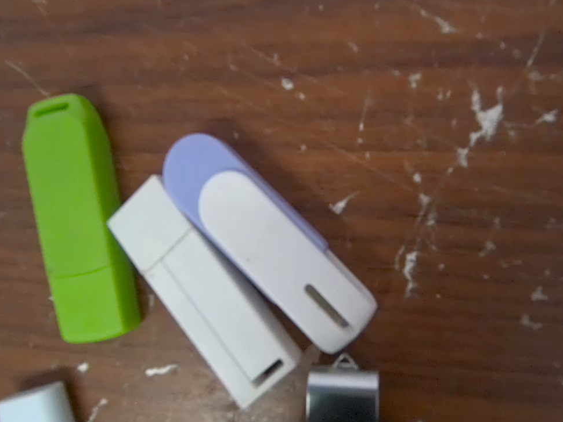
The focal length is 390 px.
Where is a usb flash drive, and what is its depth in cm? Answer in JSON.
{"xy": [250, 223], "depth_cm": 9.4}
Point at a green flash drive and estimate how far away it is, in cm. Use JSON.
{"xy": [68, 162], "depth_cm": 10.2}
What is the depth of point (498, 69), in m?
0.093
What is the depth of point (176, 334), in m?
0.107
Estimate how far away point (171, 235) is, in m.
0.098
